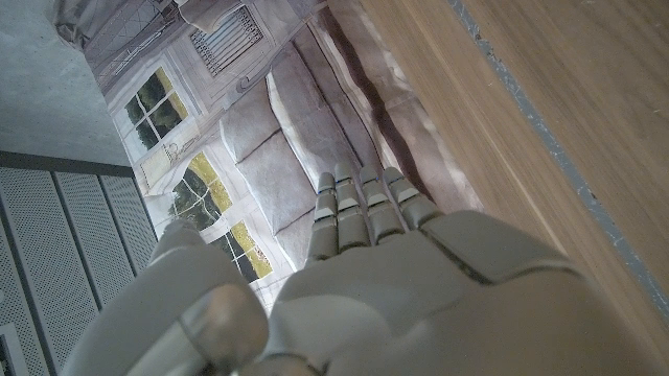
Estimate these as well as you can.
pixel (139, 132) distance to camera (millimeters): 739
distant one of pixel (514, 86), pixel (121, 236): pixel (121, 236)
farthest of pixel (217, 59) and pixel (307, 224): pixel (217, 59)
measured distance pixel (139, 132) to pixel (121, 236) (millimeters): 914
measured distance pixel (307, 224) to pixel (514, 86) (millimeters): 415
